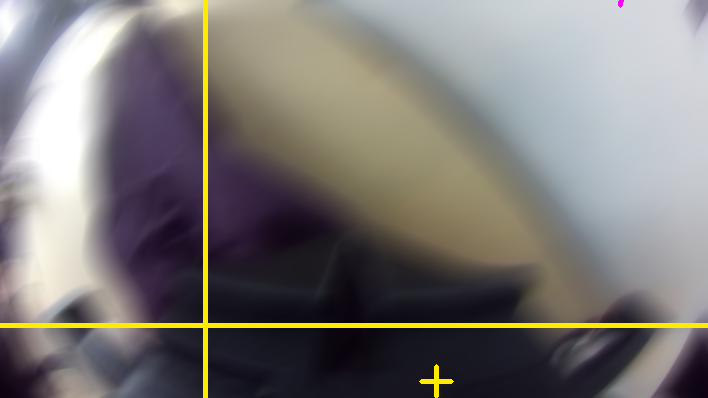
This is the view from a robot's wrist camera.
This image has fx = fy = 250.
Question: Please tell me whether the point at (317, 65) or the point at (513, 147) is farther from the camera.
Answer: It would be the point at (513, 147).

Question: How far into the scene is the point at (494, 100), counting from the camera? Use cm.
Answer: Close to 31.1 cm.

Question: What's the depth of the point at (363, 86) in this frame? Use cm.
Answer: Approximately 26.1 cm.

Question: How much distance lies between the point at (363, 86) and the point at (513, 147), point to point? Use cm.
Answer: About 25.0 cm.

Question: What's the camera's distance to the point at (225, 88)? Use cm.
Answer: Roughly 24.3 cm.

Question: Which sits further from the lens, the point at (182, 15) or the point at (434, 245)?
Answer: The point at (182, 15).

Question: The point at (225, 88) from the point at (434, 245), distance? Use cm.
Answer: About 26.6 cm.

